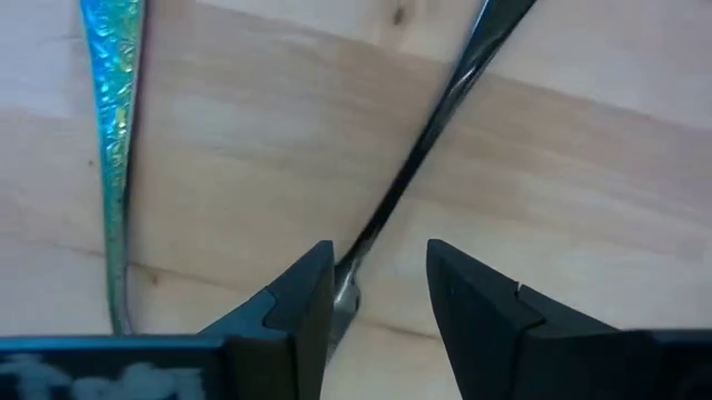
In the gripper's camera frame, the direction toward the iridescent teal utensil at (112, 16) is up.
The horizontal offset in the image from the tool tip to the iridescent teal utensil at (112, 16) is 8 centimetres left.
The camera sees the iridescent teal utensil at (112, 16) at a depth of 10 centimetres.
